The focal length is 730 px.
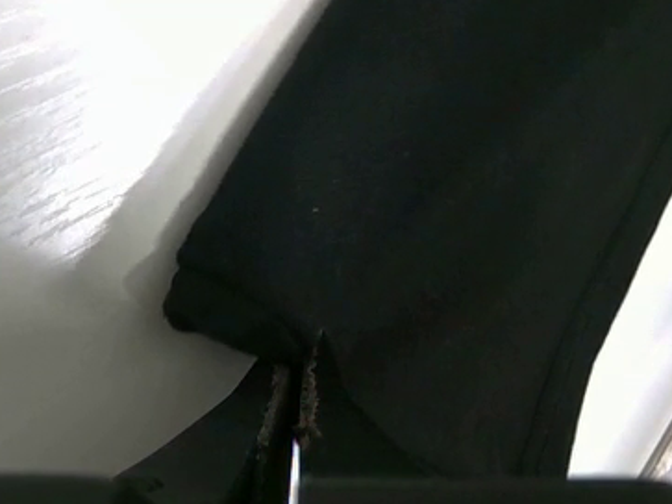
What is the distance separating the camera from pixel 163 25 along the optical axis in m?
0.11

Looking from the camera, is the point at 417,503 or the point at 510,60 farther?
the point at 510,60

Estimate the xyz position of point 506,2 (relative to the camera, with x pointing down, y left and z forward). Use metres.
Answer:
(-0.056, -0.039, 0.165)

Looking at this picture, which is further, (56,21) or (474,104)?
(474,104)

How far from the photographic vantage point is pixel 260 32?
121mm

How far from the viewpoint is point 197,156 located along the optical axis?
119mm

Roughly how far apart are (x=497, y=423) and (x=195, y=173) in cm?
13.1

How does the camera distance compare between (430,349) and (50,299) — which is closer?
(50,299)

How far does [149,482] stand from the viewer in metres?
0.07

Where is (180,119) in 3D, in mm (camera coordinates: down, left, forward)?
(-21, 25, 115)

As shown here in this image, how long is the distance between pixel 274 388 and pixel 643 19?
171mm

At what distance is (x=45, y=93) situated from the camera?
0.321 ft

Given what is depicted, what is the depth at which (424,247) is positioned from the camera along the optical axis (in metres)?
0.17

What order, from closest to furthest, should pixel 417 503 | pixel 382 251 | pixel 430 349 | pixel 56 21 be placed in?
1. pixel 417 503
2. pixel 56 21
3. pixel 382 251
4. pixel 430 349

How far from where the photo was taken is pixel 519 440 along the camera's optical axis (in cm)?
22.2

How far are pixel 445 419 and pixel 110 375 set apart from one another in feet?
0.33

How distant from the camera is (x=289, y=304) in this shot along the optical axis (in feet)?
0.45

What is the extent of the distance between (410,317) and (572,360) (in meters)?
0.09

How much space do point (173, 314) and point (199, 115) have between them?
0.03 m

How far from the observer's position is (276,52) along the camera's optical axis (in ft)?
0.41

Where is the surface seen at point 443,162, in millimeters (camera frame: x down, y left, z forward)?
(-20, -24, 163)

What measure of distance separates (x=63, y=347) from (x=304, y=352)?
4.1 centimetres

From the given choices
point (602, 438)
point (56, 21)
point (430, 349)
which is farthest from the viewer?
point (602, 438)
